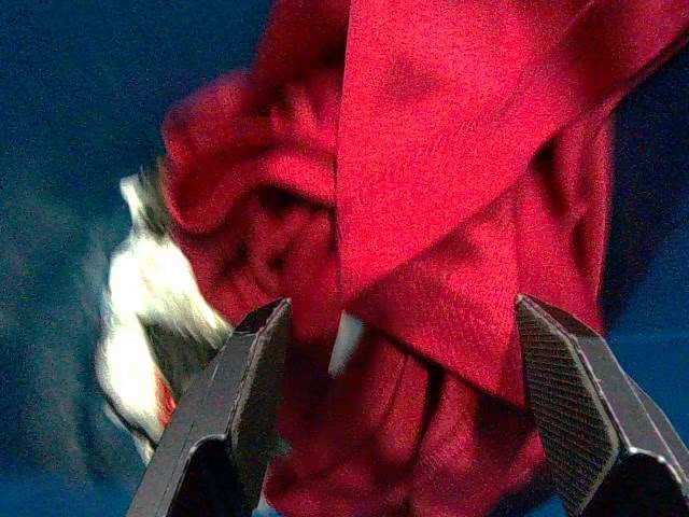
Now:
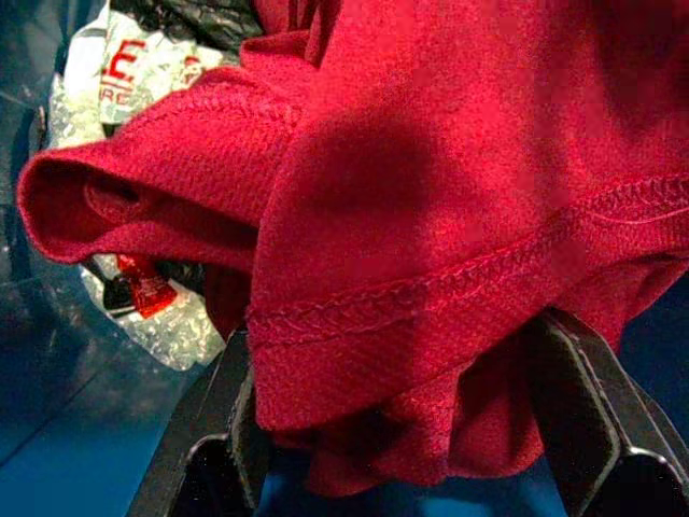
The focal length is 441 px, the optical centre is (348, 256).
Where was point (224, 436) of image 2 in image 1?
on the gripper
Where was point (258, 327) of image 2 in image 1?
moved
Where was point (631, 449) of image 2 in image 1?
on the gripper
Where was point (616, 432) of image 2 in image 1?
on the gripper
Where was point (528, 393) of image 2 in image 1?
on the gripper
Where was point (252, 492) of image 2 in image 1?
on the gripper
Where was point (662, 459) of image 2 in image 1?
on the gripper
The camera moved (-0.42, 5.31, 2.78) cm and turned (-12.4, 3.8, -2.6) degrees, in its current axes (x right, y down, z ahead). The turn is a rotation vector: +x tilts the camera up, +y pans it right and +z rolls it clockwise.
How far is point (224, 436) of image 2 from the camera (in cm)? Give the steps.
In image 1: it moves with the camera, so can't triangulate
Estimated depth ≈ 6.7 cm
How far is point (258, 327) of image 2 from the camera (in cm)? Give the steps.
In image 1: it moved, so can't triangulate
Estimated depth ≈ 7.1 cm
